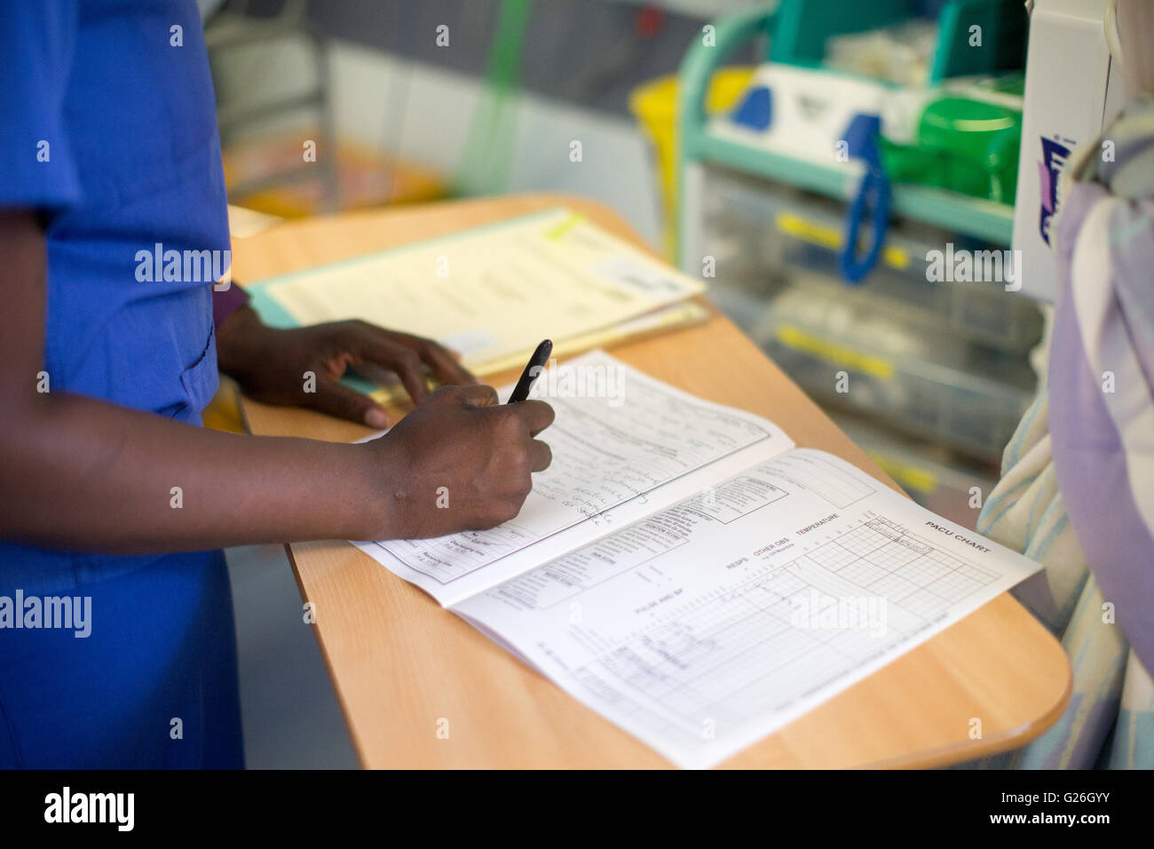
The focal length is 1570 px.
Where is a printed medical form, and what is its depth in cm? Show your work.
Pixel: (700, 568)
Edges: (359, 545), (1023, 577)
Size in pixels = √((1023 - 359)² + (577 - 545)²) = 665 px
Real size ≈ 38.9 cm
Depth = focal length · real size / size in pixels = 1570 · 38.9 / 665 = 91.8 cm
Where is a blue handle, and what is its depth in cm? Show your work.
Pixel: (865, 201)
Edges: (860, 284), (872, 115)
Size in pixels = √((872 - 860)² + (284 - 115)²) = 169 px
Real size ≈ 17.7 cm
Depth = focal length · real size / size in pixels = 1570 · 17.7 / 169 = 164.4 cm
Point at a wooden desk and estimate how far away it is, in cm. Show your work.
Pixel: (523, 705)
Edges: (246, 416), (1037, 733)
Size in pixels = √((1037 - 246)² + (733 - 416)²) = 852 px
Real size ≈ 46.8 cm
Depth = focal length · real size / size in pixels = 1570 · 46.8 / 852 = 86.2 cm
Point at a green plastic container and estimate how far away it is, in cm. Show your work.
Pixel: (960, 149)
Edges: (881, 154), (1018, 146)
Size in pixels = √((1018 - 881)² + (154 - 146)²) = 137 px
Real size ≈ 13.5 cm
Depth = focal length · real size / size in pixels = 1570 · 13.5 / 137 = 154.7 cm
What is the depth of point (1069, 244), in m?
0.855
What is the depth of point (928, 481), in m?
1.797
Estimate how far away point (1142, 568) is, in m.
0.858
